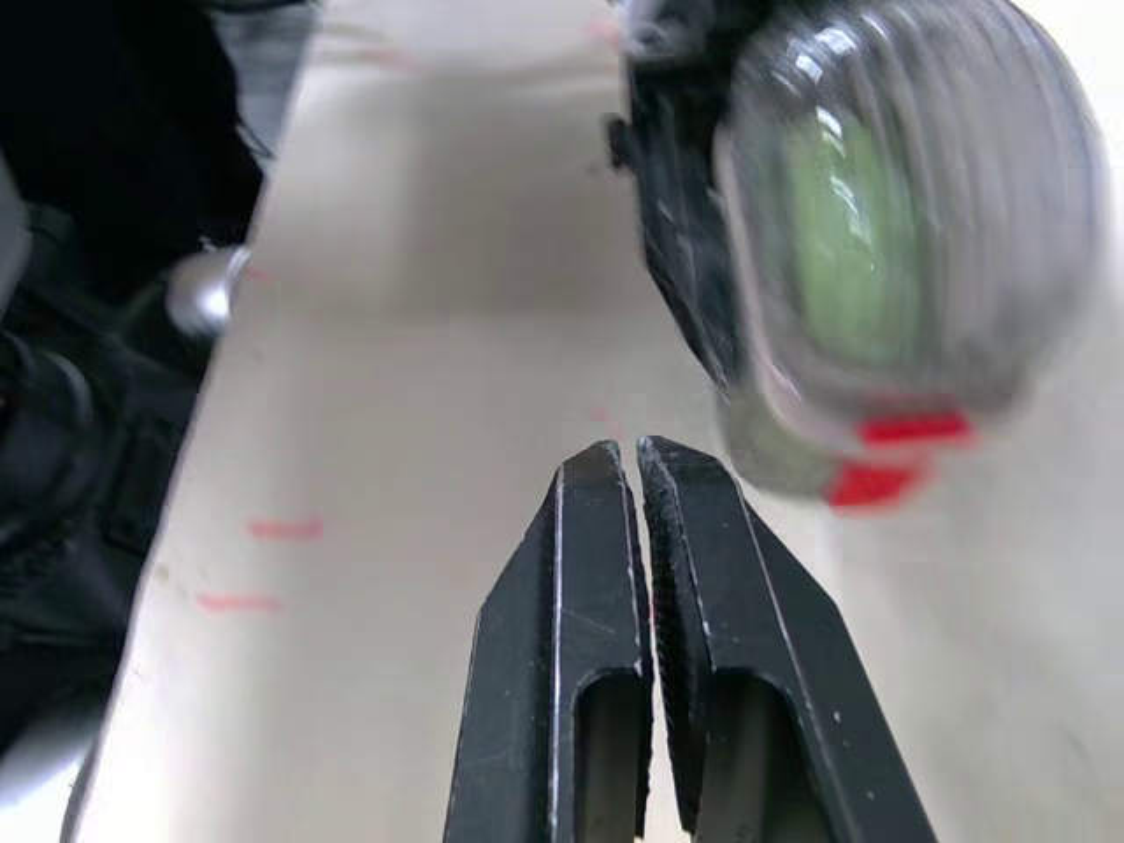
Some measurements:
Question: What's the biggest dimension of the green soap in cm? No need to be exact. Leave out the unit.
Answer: 3

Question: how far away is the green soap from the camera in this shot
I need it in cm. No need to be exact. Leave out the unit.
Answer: 9

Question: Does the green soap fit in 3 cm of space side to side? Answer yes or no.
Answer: yes

